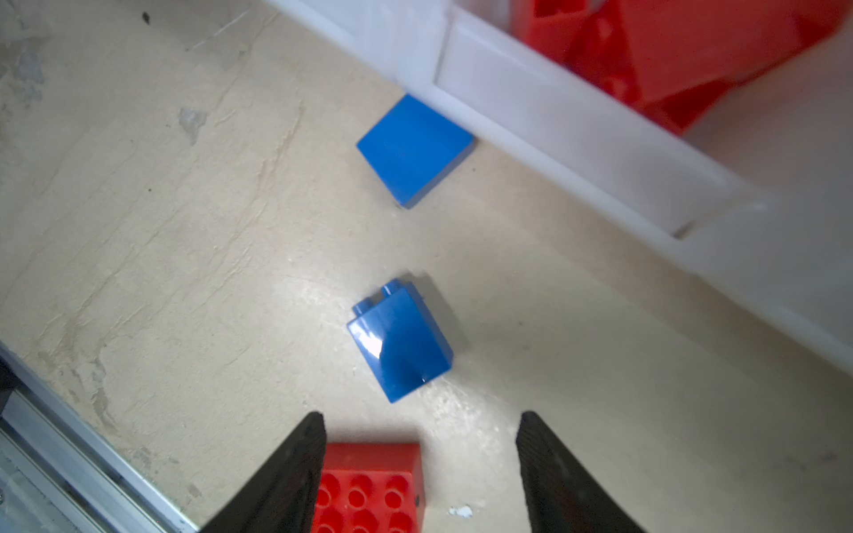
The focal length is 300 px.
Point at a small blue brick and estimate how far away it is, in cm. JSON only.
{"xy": [416, 145], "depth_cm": 12.5}
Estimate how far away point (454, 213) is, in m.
0.139
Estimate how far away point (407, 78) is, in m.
0.102
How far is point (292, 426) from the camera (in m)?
0.158
